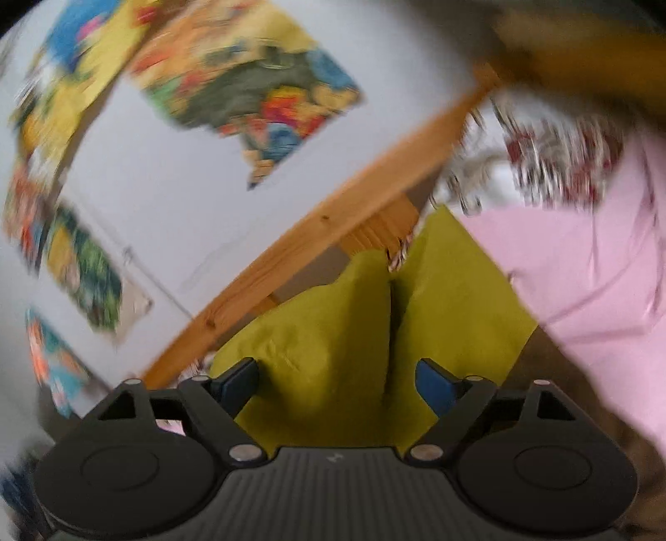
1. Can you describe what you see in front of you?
My open gripper is in front of a mustard-yellow and brown cloth, with pink and patterned fabric, a wooden rail and a white wall with colorful pictures on it behind.
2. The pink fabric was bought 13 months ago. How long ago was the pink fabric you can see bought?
13 months ago
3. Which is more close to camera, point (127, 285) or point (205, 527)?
point (205, 527)
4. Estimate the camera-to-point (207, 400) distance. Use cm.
7.8
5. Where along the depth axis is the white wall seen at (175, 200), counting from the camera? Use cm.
49.1
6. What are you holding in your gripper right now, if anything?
Nothing clearly gripped; cloth lies between the open fingers.
